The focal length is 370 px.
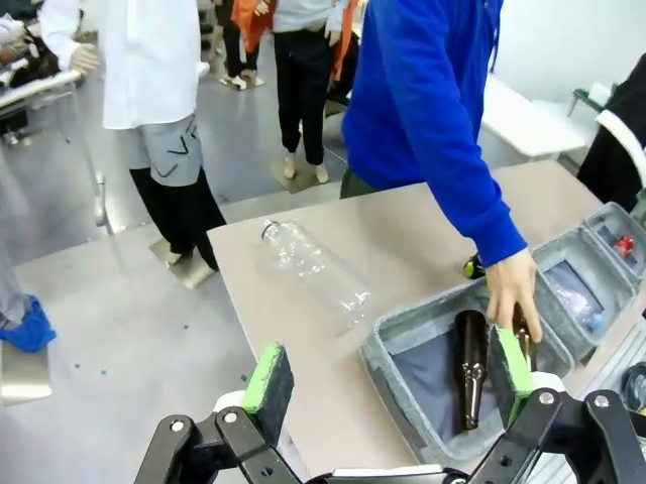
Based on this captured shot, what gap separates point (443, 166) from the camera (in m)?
0.50

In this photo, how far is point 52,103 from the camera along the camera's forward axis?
2780 mm

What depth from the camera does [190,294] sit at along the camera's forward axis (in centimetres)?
151.5

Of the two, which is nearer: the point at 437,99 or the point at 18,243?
the point at 437,99

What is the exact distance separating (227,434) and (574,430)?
0.09m

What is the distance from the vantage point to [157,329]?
138.1cm

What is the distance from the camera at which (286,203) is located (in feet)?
7.14

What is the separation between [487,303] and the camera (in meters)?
0.61

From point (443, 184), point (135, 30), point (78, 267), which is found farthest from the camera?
point (78, 267)

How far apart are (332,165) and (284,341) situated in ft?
6.64

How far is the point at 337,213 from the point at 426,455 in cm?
49.5

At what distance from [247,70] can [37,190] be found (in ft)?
7.53

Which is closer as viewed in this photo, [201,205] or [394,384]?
[394,384]

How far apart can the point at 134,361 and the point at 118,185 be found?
4.146ft

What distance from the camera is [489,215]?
486 millimetres

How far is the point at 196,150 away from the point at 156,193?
28.0cm

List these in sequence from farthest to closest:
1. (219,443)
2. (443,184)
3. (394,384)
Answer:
1. (443,184)
2. (394,384)
3. (219,443)

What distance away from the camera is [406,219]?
76.8cm

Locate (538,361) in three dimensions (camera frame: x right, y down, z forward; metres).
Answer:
(0.363, 0.192, 0.523)

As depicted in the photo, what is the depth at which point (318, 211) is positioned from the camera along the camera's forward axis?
74.9 cm

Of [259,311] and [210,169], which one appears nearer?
[259,311]

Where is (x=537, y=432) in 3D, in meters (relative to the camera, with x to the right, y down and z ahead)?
(0.052, 0.045, 0.070)

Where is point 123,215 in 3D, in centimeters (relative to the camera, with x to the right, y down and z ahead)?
(-113.2, -18.3, 185.9)
